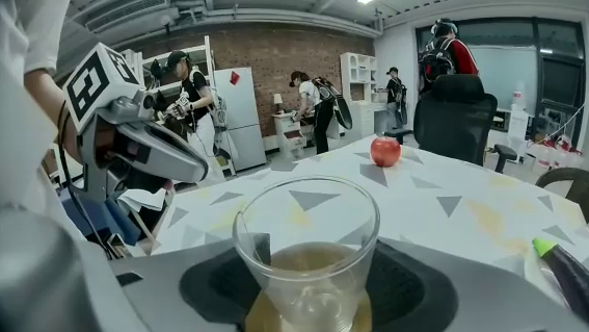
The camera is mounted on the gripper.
what depth is the red apple at
I need it in centimetres. No need to be exact.
Answer: 37 cm
What's the red apple's width, in centimetres? No need to be exact.
Answer: 7 cm
